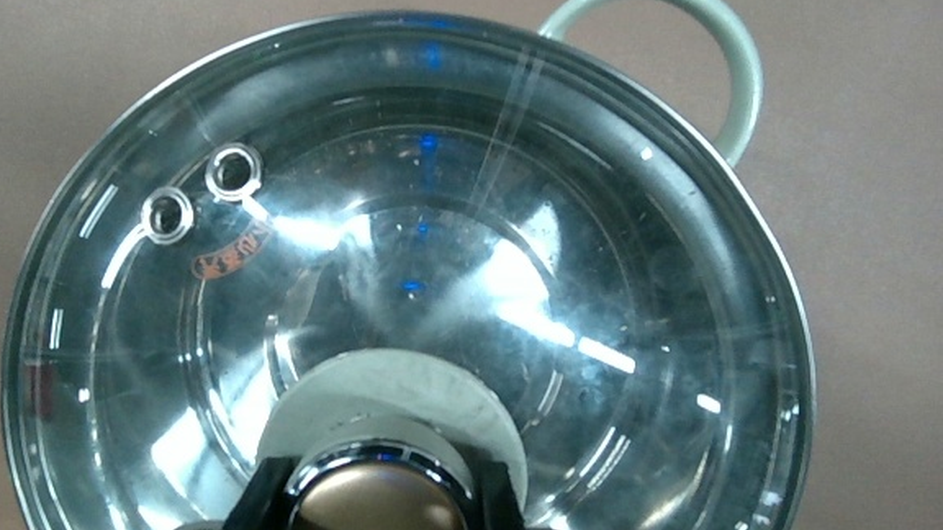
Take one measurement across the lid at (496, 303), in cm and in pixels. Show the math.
Actual size ≈ 21.5 cm
Endpoints: (21, 274), (802, 322)
Size in the image = √((802 − 21)² + (322 − 274)²) = 782 px
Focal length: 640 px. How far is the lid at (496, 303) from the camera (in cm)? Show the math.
Distance from the camera = focal length × actual size / size in the image = 640 × 21.5 / 782 = 17.6 cm
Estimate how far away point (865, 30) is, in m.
0.294
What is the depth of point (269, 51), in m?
0.166
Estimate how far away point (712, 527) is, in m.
0.183
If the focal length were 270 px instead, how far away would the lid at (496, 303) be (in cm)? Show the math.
Distance from the camera = focal length × actual size / size in the image = 270 × 21.5 / 782 = 7.4 cm
